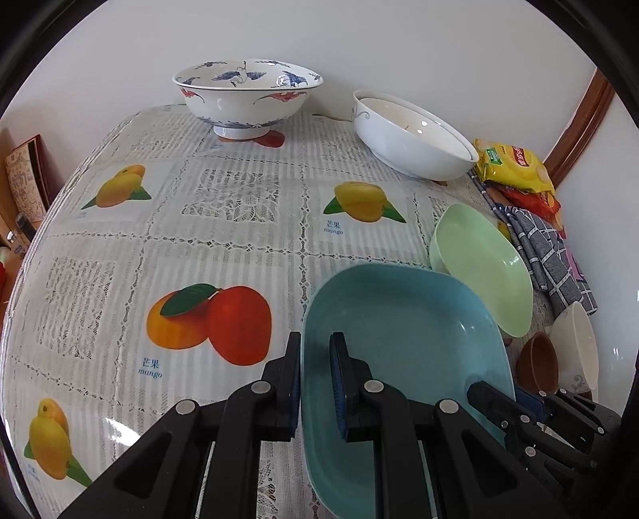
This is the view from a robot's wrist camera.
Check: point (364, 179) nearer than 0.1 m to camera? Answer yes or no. no
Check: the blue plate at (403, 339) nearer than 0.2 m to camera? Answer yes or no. yes
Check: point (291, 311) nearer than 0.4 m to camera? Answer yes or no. yes
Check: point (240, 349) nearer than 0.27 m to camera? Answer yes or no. yes
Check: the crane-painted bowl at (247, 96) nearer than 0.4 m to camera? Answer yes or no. yes
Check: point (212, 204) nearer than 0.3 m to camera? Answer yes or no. yes
